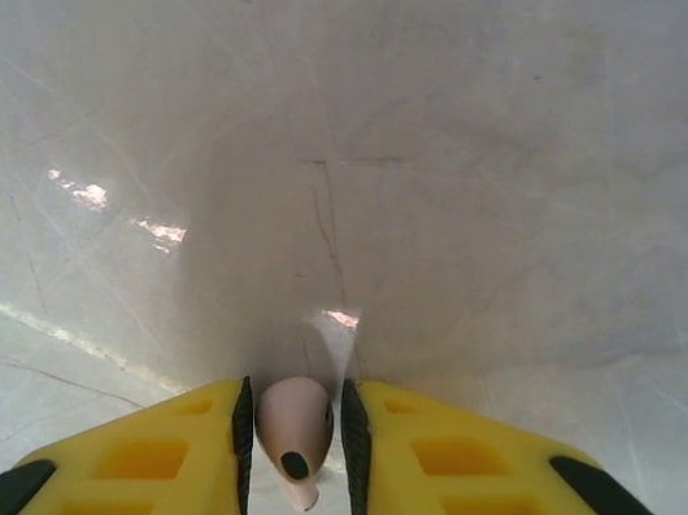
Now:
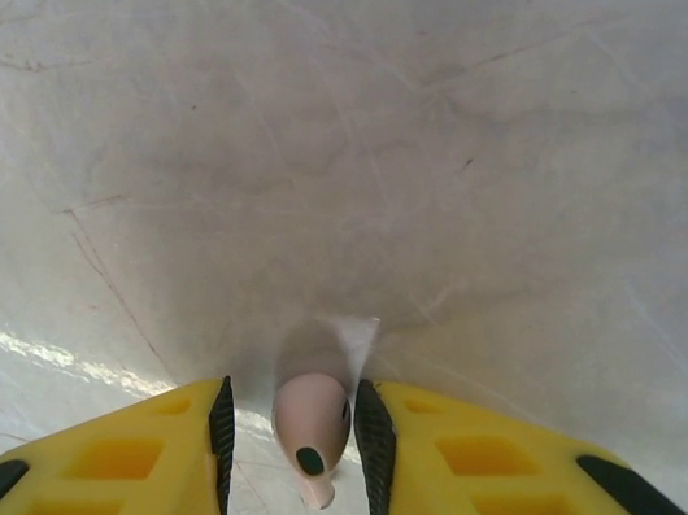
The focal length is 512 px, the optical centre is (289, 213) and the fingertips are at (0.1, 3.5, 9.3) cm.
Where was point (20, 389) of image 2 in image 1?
[159, 351]
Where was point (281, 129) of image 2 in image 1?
[626, 122]
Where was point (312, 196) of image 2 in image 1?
[624, 201]
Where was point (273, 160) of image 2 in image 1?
[599, 154]
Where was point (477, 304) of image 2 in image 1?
out of view
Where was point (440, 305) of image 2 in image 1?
out of view
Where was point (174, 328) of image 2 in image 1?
[389, 314]
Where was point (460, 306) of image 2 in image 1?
out of view
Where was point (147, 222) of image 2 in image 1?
[415, 193]
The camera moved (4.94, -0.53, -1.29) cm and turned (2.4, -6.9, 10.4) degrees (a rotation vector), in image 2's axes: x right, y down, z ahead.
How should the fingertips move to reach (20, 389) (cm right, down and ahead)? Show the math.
Match in image 1: (159, 351)
Lens distortion: small
With the camera's turn undone = (159, 351) rotated by (-2.4, 6.9, -10.4) degrees = (250, 387)
Shift in x = 250 − 20 = 230 px
Pixels from centre = 250 − 289 = -39 px
Depth = (focal length × move right − pixels from centre × move ahead) / shift = (512 × 4.94 − (-39) × (-1.29)) / 230 = (2529.28 − 50.31) / 230 = 2478.97 / 230 = 10.8 cm
Right of the camera ≈ -5.8 cm
Down from the camera ≈ 3.8 cm
From the fingertips = (right, down, depth) − fingertips = (-5.8, 3.8, 10.8) − (0.1, 3.5, 9.3) = (-5.9, 0.3, 1.5) cm
Between the fingers? no
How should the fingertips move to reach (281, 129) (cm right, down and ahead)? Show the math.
Match in image 1: (626, 122)
Lens distortion: small
With the camera's turn undone = (626, 122) rotated by (-2.4, 6.9, -10.4) degrees = (695, 67)
Shift in x = 695 − 281 = 414 px
Pixels from centre = 695 − 289 = 406 px
Depth = (focal length × move right − pixels from centre × move ahead) / shift = (512 × 4.94 − 406 × (-1.29)) / 414 = (2529.28 − (-523.74)) / 414 = 3053.02 / 414 = 7.4 cm
Right of the camera = (x − centre x) × depth / focal length = (281 − 289) × 7.4 / 512 = -0.1 cm
Down from the camera = (y − centre y) × depth / focal length = (129 − 213) × 7.4 / 512 = -1.2 cm
From the fingertips = (right, down, depth) − fingertips = (-0.1, -1.2, 7.4) − (0.1, 3.5, 9.3) = (-0.2, -4.7, -1.9) cm
Between the fingers? no
